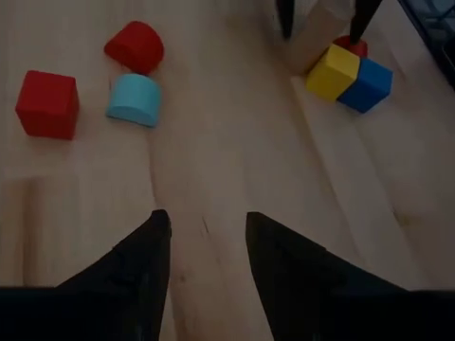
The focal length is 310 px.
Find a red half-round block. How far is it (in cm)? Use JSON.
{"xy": [358, 48], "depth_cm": 28.3}
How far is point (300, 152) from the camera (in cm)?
24.9
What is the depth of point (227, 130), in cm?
24.2
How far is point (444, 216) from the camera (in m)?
0.253
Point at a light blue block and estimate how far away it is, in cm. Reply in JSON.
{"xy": [136, 99], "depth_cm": 21.3}
